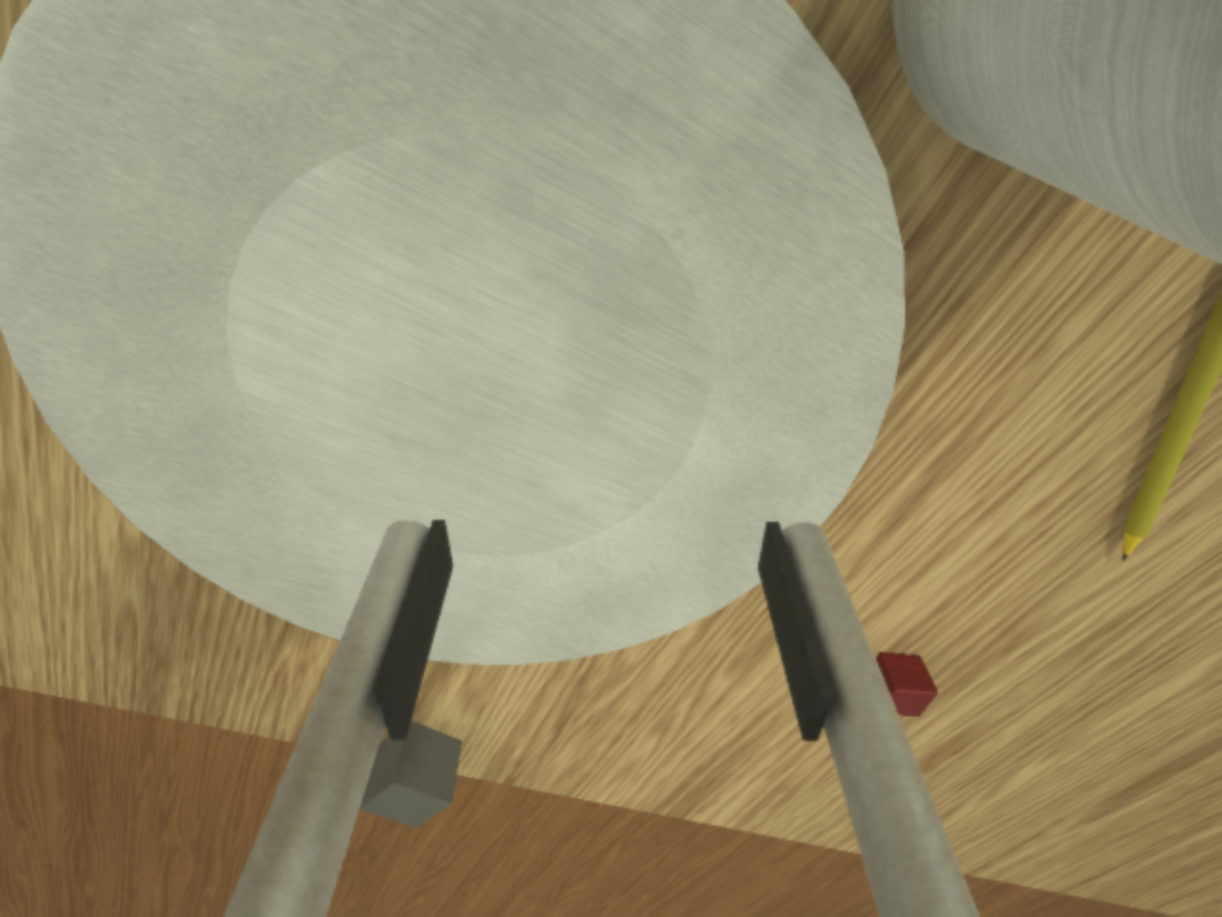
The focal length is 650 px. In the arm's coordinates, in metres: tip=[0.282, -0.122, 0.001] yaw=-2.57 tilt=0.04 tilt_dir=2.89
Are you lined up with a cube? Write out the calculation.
Cube: at (413, 776)
Where the gripper would land: (597, 324)
Offset right in the picture ~ -0.086 m
Offset up in the picture ~ -0.216 m
Picture right, in the arm's axes = (cos(yaw), sin(yaw)) = (cos(-2.57), sin(-2.57)) = (-0.841, -0.541)
Picture up, in the arm's axes = (-sin(yaw), cos(yaw)) = (0.541, -0.841)
Move = offset right * picture right + offset up * picture up = -0.086 * (-0.841, -0.541) + (-0.216) * (0.541, -0.841) = (-0.045, 0.228) m
Target = tip + move = (0.282, -0.122) + (-0.045, 0.228) = (0.237, 0.106) m
Distance to move = sqrt((-0.045)**2 + 0.228**2) = 0.232 m
Lined up (within 0.02 m)? 0.232 >= 0.02, so no
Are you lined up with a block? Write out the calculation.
Block: at (907, 682)
Where the gripper would land: (597, 324)
Offset right in the picture ~ 0.136 m
Offset up in the picture ~ -0.164 m
Picture right, in the arm's axes = (cos(yaw), sin(yaw)) = (cos(-2.57), sin(-2.57)) = (-0.841, -0.541)
Picture up, in the arm's axes = (-sin(yaw), cos(yaw)) = (0.541, -0.841)
Move = offset right * picture right + offset up * picture up = 0.136 * (-0.841, -0.541) + (-0.164) * (0.541, -0.841) = (-0.203, 0.064) m
Target = tip + move = (0.282, -0.122) + (-0.203, 0.064) = (0.079, -0.058) m
Distance to move = sqrt((-0.203)**2 + 0.064**2) = 0.213 m
Lined up (within 0.02 m)? 0.213 >= 0.02, so no
